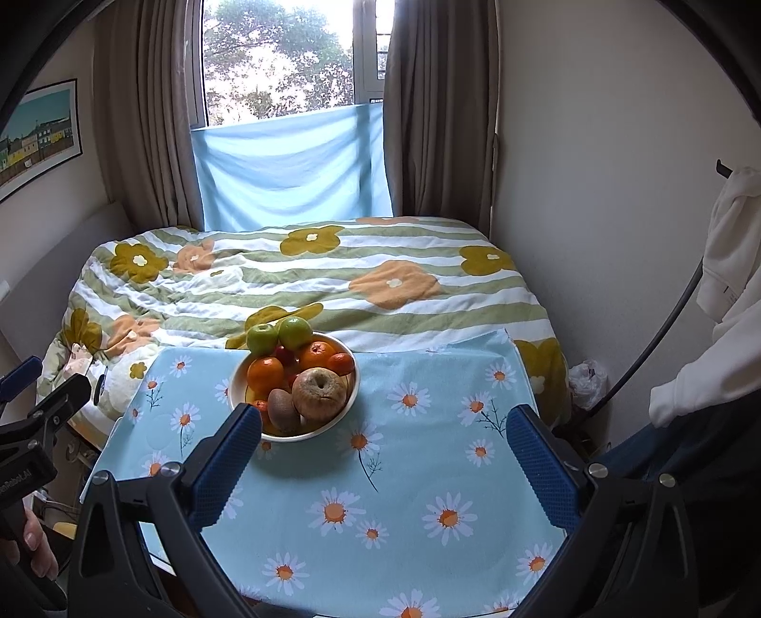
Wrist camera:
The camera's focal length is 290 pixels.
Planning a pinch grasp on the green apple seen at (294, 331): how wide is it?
about 52 millimetres
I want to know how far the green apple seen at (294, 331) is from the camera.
about 429 millimetres
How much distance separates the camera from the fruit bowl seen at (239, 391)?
about 402 millimetres
